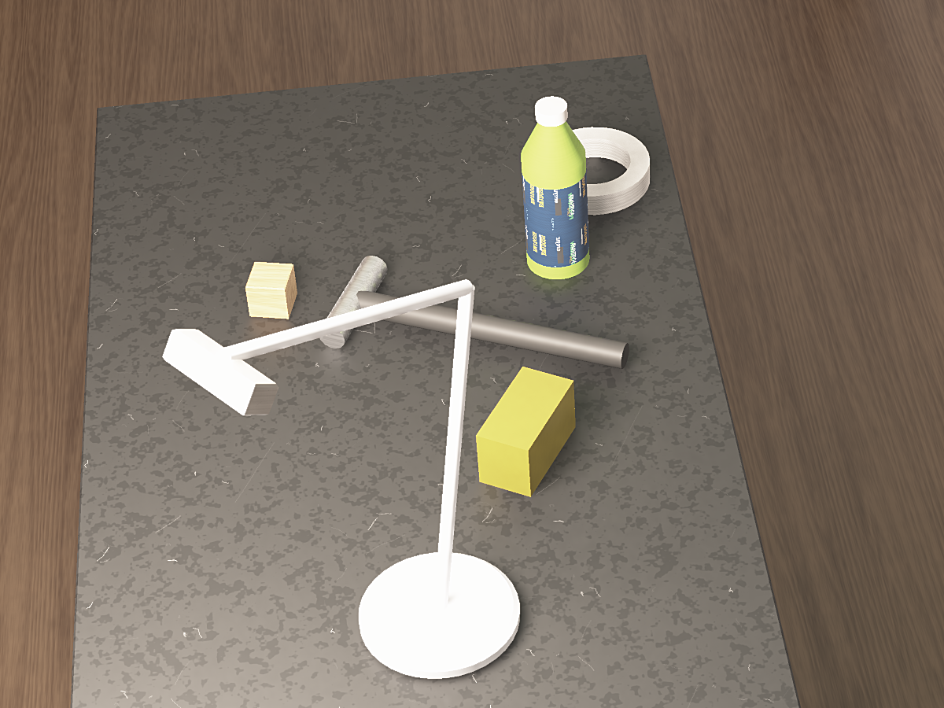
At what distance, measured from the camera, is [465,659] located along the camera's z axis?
2.10 m

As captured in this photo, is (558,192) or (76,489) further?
(76,489)

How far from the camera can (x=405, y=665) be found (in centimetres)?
210.0

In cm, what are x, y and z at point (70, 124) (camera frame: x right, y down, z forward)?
(-59.2, -33.8, 374.6)

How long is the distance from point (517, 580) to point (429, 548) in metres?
0.09

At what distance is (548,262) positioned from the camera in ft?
8.10

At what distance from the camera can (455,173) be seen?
261.6cm

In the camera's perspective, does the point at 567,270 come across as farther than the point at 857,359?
No

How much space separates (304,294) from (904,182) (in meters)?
1.31

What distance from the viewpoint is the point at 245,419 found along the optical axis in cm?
235.6

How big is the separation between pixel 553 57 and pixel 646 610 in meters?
1.78

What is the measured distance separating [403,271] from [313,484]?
0.30m

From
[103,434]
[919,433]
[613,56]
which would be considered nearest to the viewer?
[103,434]

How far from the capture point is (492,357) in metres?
2.40

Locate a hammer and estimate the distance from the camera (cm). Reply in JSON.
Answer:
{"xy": [481, 323], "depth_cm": 240.1}

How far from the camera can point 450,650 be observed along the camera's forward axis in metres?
2.10

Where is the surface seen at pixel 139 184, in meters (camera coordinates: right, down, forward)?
(-0.344, -0.176, 2.633)

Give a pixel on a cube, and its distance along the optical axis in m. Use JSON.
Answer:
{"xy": [271, 290], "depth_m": 2.436}

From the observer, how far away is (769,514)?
306.6 centimetres
